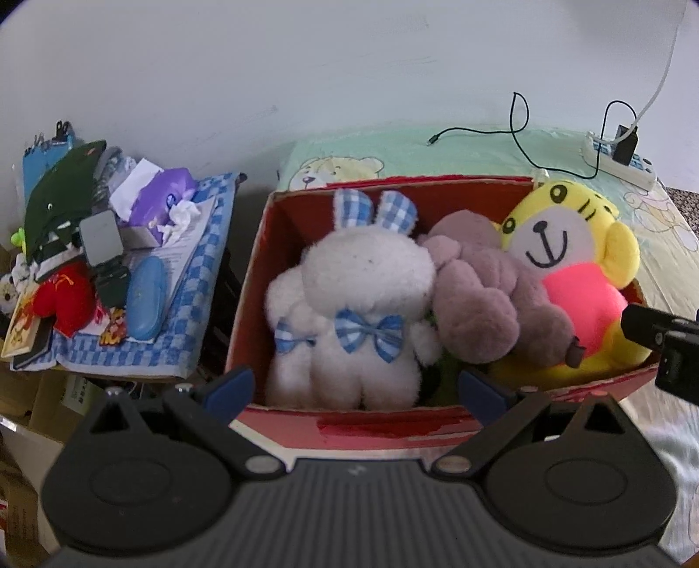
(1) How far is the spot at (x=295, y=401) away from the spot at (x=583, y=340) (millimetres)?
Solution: 196 millimetres.
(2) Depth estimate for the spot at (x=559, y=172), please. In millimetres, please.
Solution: 458 millimetres.
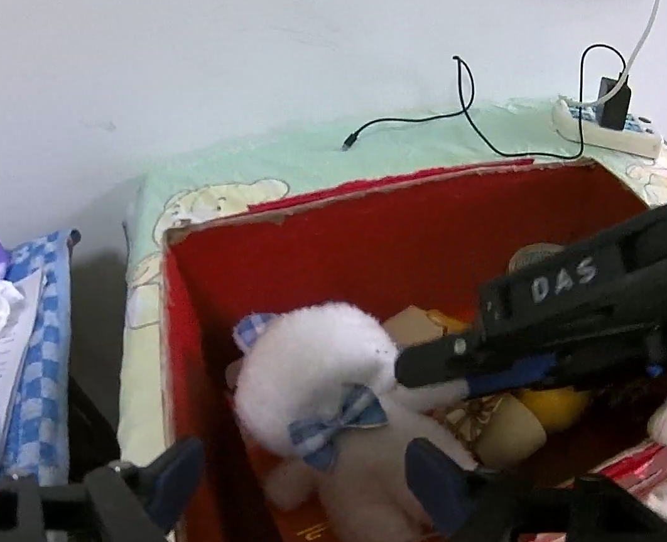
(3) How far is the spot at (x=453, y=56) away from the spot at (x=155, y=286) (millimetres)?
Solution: 508 millimetres.
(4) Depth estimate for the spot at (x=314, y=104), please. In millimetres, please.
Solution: 606 millimetres.
